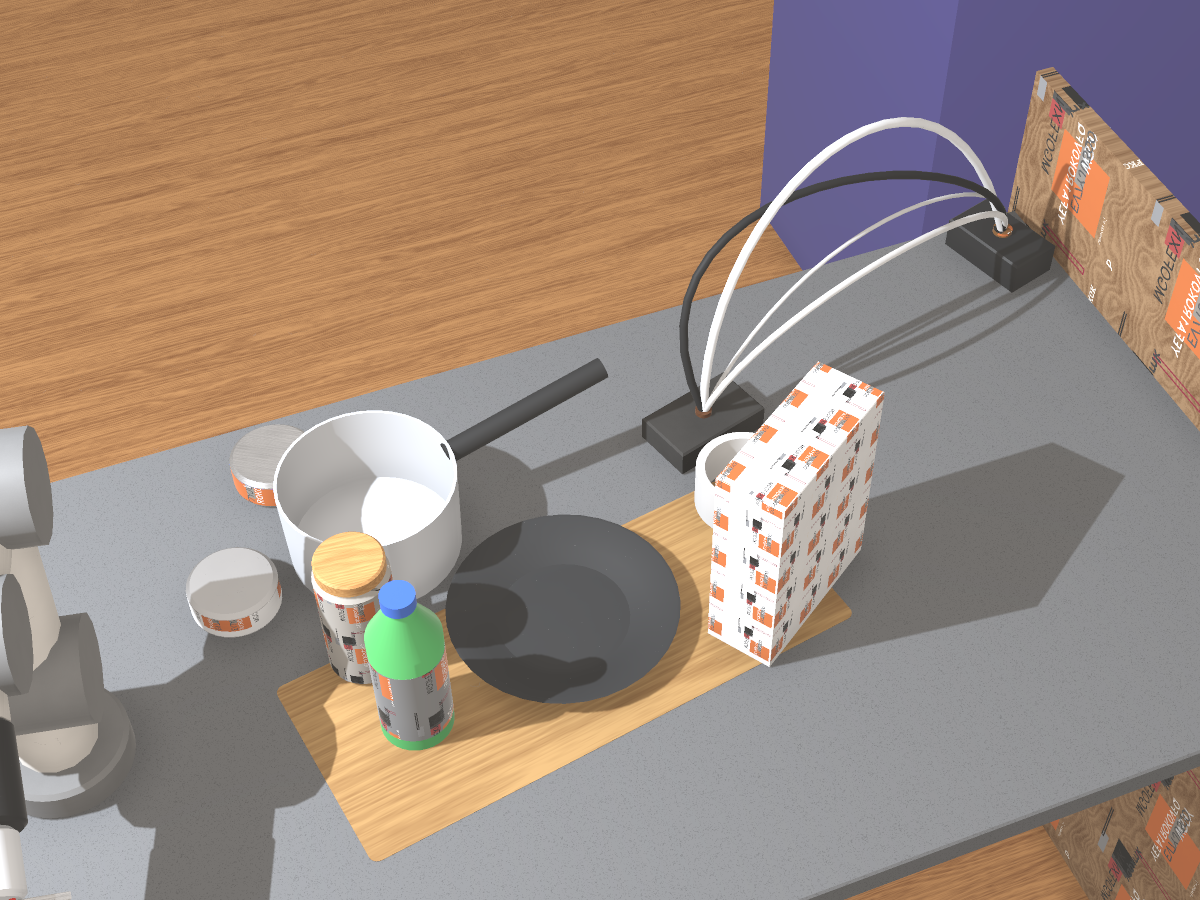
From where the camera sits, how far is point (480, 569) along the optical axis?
1.66 m

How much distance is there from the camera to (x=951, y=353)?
1863mm

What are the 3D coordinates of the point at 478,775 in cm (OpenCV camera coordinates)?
(-10.5, 28.2, 152.8)

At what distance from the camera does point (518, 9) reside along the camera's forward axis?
3.73m

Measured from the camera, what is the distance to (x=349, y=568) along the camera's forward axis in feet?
4.92

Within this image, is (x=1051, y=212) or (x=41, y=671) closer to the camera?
(x=41, y=671)

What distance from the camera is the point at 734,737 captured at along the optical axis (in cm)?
155.1

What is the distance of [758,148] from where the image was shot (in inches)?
134.35

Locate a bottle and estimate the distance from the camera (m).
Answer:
(409, 669), 1.455 m

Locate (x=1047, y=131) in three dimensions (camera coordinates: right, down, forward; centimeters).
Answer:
(48.1, -34.2, 189.7)

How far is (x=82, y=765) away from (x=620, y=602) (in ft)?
1.63

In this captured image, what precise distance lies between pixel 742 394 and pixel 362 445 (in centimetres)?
38.5

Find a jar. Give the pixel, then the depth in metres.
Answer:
[348, 598], 1.498 metres

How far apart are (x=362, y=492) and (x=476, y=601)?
186mm

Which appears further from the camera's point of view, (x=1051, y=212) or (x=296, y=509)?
(x=1051, y=212)

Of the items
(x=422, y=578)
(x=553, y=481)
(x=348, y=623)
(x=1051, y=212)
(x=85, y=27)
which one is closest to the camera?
(x=348, y=623)

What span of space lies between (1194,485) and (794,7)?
1.40 m

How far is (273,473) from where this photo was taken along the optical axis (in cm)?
171.8

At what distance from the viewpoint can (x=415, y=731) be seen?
152.3 centimetres
